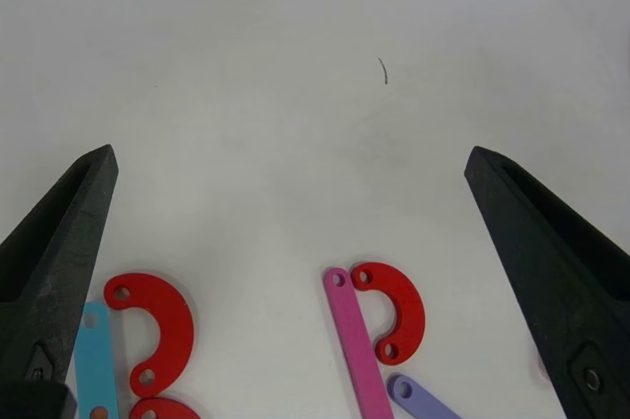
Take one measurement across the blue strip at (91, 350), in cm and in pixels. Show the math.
Actual size ≈ 5.6 cm
Endpoints: (87, 303), (98, 407)
Size in the image = sqrt((98 - 87)^2 + (407 - 303)^2) = 105 px
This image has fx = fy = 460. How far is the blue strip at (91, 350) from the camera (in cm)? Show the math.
Depth = focal length * actual size / size in the image = 460 * 5.6 / 105 = 24.5 cm
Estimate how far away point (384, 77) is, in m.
0.394
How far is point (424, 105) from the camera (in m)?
0.393
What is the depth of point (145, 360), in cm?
26.1
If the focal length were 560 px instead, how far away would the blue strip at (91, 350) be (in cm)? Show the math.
Depth = focal length * actual size / size in the image = 560 * 5.6 / 105 = 29.9 cm
